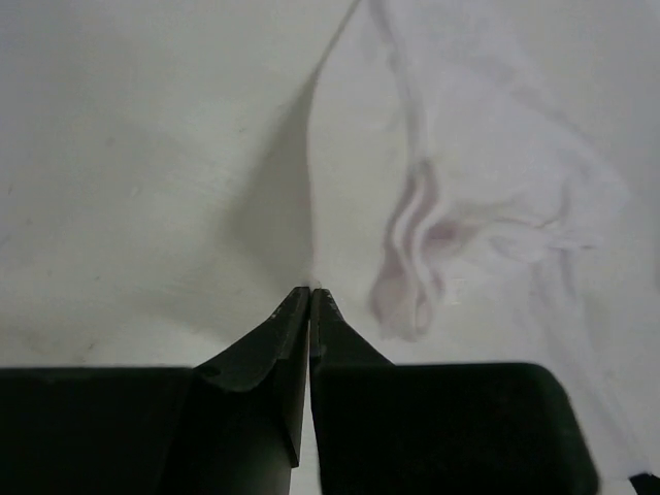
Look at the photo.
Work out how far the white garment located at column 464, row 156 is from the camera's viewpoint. Depth: 0.309 m.
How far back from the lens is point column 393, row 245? It's roughly 0.276 m from the lens.
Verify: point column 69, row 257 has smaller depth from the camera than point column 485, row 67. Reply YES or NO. YES
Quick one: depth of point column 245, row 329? It's 0.229 m away.
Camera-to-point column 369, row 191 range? Somewhere near 0.265 m.
